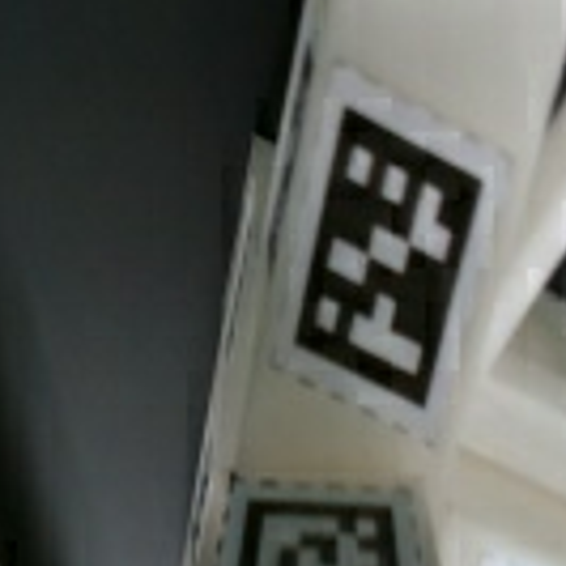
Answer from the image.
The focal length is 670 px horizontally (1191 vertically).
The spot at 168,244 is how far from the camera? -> 19.9 cm
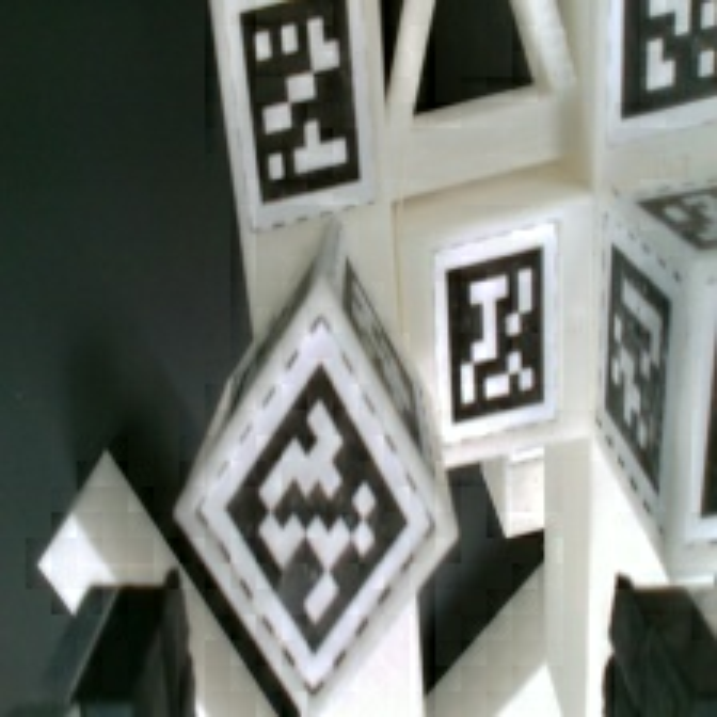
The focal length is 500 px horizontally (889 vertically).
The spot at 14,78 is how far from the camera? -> 18.8 cm
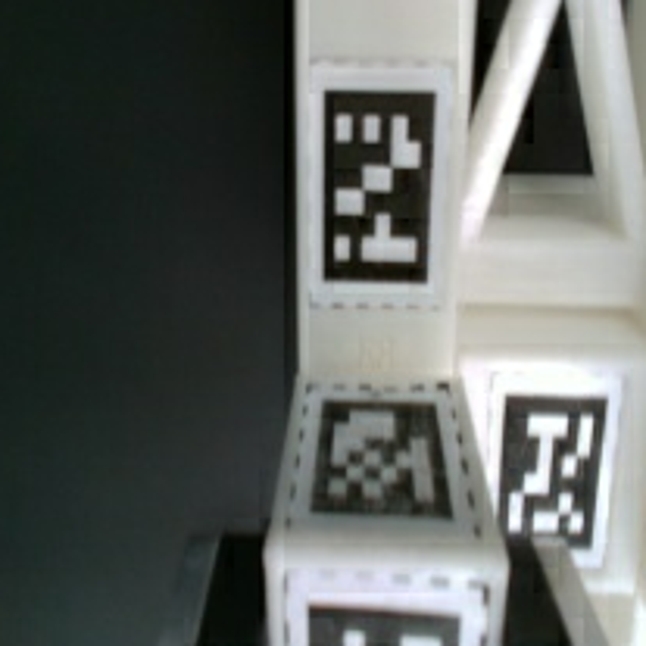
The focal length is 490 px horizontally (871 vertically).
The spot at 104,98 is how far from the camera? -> 18.9 cm
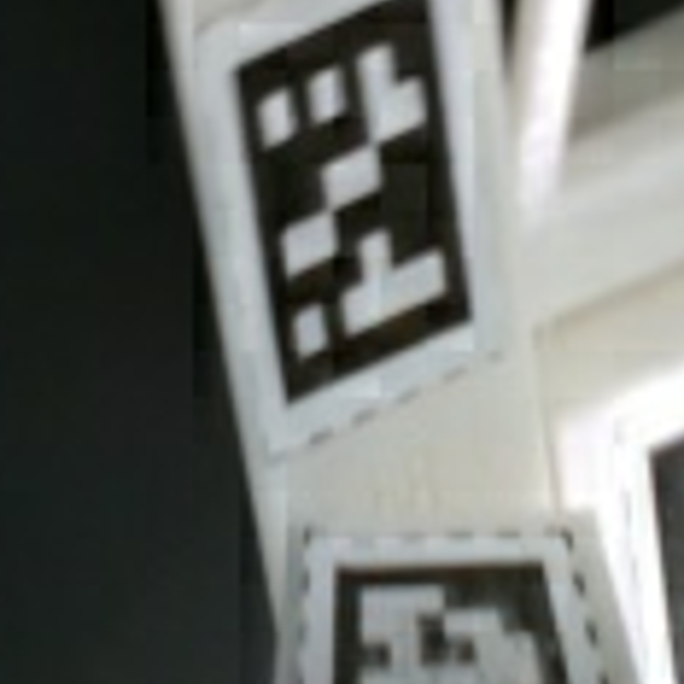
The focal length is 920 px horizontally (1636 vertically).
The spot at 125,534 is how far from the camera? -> 20.6 cm
